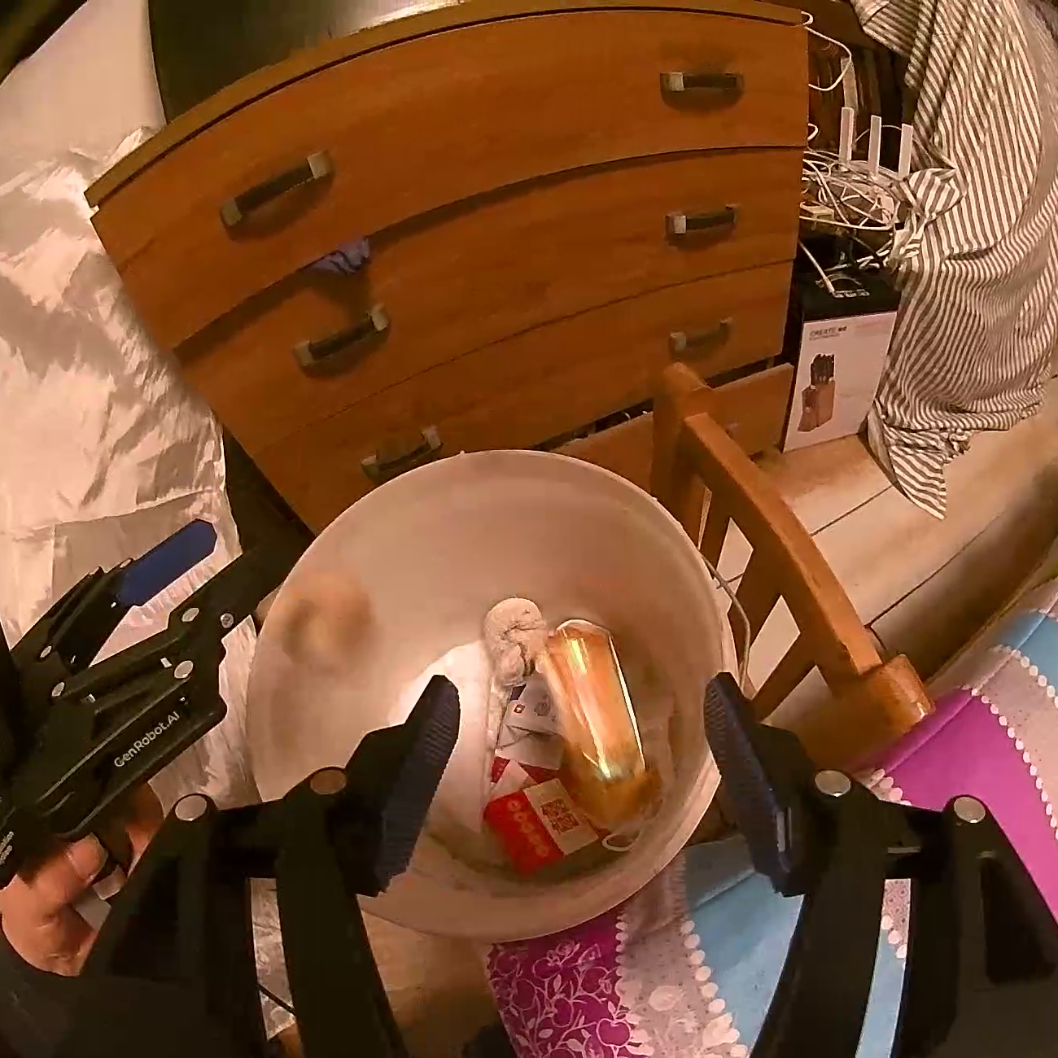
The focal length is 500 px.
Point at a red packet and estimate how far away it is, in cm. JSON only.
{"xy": [539, 824], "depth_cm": 28.4}
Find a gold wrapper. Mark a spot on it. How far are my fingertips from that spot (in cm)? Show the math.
Where the fingertips would meet: at (585, 696), depth ~ 12.9 cm
Gold wrapper: at (611, 784), depth ~ 31.1 cm
Forward = object depth - fingertip depth = 31.1 - 12.9 = 18.2 cm
Right of the fingertips ~ 1.9 cm
Down from the fingertips ~ 11.4 cm
Distance = sqrt(forward**2 + right**2 + down**2) = sqrt(18.2**2 + 1.9**2 + 11.4**2) = 21.6 cm
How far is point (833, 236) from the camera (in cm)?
62.8
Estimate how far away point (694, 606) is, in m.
0.234
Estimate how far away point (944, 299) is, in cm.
62.3
